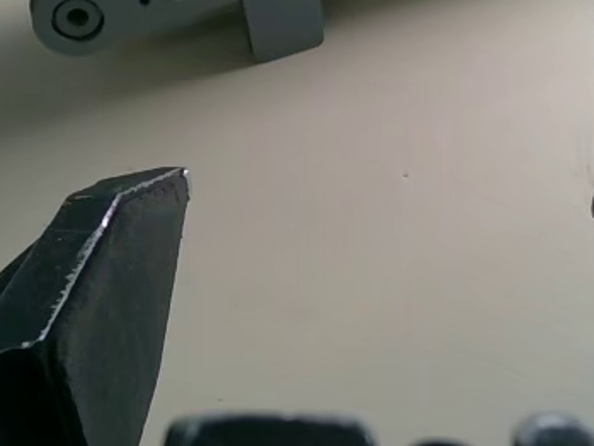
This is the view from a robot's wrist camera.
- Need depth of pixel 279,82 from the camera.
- 0.347 m
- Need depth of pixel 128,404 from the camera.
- 0.077 m
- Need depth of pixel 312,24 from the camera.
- 0.349 m
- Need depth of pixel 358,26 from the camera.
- 0.371 m
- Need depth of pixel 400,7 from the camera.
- 0.379 m
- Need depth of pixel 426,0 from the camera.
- 0.381 m
